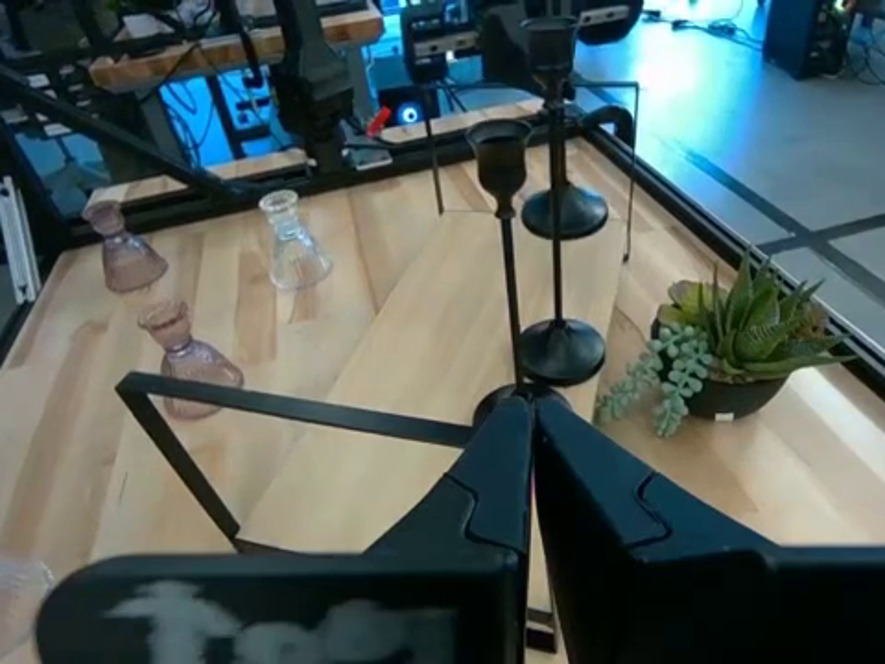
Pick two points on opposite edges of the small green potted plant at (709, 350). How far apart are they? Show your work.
True span ≈ 11.0 cm
Endpoints: (677, 283), (741, 416)
Span in the image = √((741 - 677)² + (416 - 283)²) = 148 px
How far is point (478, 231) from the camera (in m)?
0.616
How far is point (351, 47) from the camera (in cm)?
169.6
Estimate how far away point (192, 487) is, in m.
0.327
